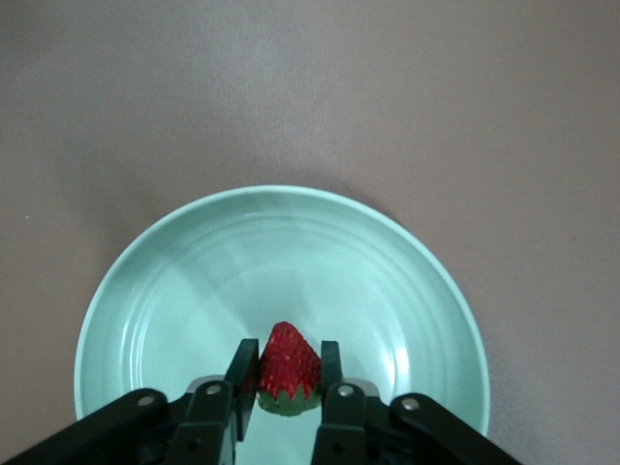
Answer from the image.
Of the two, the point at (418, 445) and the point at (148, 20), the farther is the point at (148, 20).
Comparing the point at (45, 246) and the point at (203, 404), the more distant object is the point at (45, 246).
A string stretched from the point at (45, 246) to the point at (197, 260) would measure 9.3 cm.
